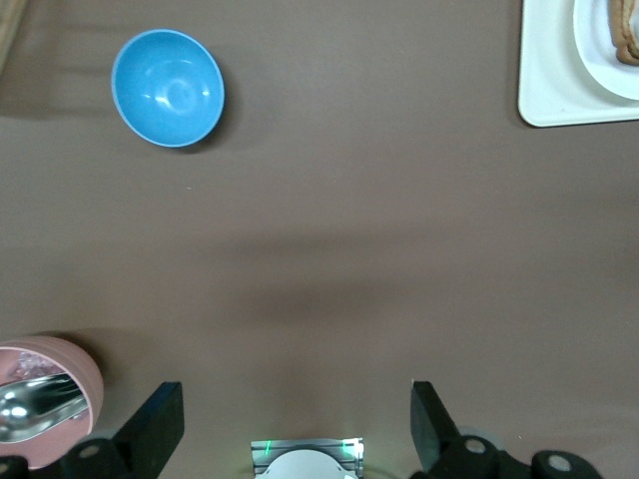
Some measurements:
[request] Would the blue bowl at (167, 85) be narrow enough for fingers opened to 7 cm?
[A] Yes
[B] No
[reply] [B] No
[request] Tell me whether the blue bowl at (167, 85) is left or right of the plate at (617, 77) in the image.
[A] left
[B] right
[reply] [A] left
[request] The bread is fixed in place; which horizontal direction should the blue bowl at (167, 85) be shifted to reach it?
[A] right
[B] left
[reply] [A] right
